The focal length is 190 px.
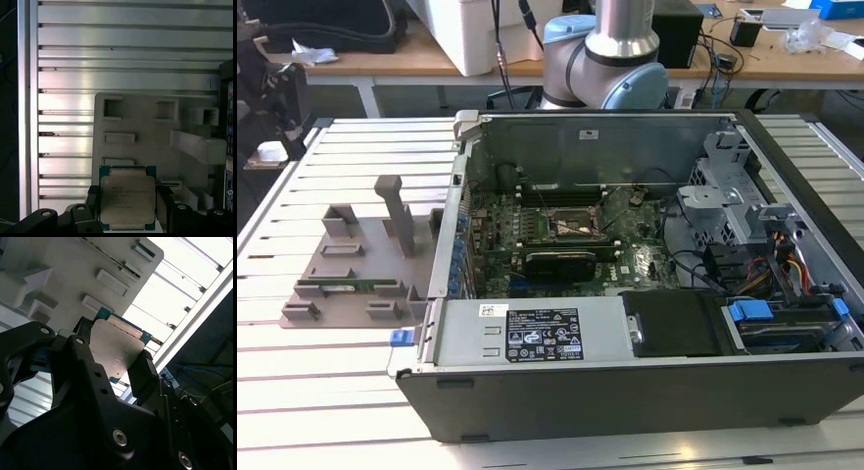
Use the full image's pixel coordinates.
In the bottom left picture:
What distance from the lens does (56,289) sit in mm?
316

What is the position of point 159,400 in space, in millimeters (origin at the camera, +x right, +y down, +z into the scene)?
(23, 26, 106)

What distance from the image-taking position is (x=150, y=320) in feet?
1.19

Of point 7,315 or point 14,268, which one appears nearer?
point 14,268

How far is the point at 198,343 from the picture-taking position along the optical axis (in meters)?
1.31

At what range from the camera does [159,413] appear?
0.10 m

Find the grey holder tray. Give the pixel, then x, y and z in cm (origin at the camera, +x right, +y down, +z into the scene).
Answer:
(83, 276), at (-5.5, -12.6, 31.0)

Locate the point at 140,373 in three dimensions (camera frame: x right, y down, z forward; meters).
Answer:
(0.017, 0.015, 0.144)

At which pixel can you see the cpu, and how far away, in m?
[116, 351], 0.149 m

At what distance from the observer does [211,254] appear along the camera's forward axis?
31.7 cm

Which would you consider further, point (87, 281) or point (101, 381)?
point (87, 281)

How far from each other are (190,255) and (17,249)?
27.5cm

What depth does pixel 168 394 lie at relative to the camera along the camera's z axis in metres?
0.11

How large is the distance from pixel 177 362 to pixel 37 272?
1.25 m

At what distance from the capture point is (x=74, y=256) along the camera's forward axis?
0.29m

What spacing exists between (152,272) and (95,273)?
0.308 ft

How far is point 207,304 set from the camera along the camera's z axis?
354 millimetres

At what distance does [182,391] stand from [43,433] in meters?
1.56

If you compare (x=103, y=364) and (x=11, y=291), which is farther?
(x=11, y=291)
